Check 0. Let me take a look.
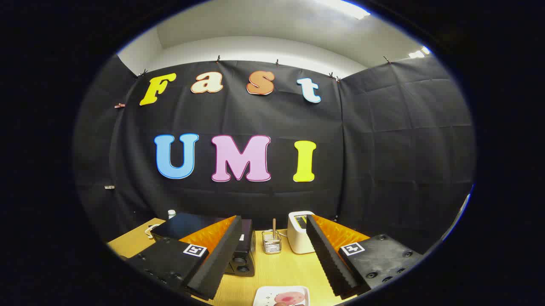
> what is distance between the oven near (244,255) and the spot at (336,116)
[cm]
117 cm
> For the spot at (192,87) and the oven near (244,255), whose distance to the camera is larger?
The spot at (192,87)
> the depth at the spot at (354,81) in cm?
86 cm
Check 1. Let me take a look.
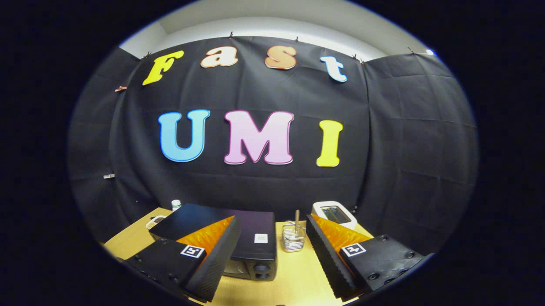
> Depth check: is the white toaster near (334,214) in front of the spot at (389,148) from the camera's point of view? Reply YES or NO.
YES
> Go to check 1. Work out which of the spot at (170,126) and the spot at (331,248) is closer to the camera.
The spot at (331,248)
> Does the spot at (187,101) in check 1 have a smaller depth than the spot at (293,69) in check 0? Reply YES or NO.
YES
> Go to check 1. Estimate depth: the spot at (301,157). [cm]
83 cm
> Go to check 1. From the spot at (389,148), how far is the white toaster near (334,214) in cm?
68 cm
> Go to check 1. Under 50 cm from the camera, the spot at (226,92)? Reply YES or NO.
NO
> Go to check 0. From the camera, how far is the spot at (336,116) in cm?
103 cm
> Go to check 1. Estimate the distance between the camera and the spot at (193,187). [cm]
75 cm
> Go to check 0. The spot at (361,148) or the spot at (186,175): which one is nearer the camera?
The spot at (186,175)
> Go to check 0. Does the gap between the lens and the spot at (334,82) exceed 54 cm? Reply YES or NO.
YES
